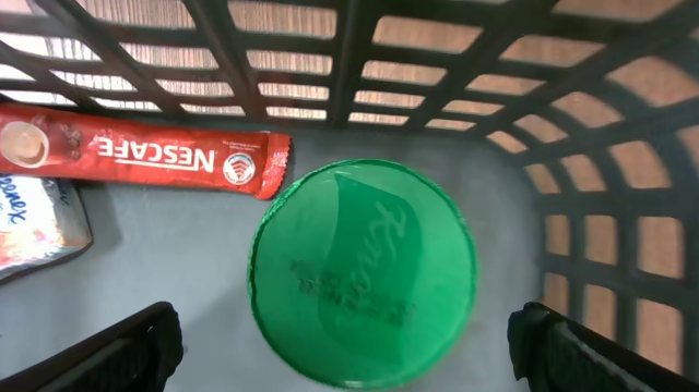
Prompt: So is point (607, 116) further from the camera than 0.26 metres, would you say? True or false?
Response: False.

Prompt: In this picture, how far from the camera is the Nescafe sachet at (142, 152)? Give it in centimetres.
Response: About 15.3 centimetres.

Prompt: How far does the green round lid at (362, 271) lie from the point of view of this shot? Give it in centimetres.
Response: About 9.9 centimetres.

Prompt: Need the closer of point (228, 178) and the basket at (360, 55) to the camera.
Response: The basket at (360, 55).

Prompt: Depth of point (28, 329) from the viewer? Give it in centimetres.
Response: About 16.8 centimetres.

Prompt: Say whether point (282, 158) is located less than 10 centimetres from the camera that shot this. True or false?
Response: False.

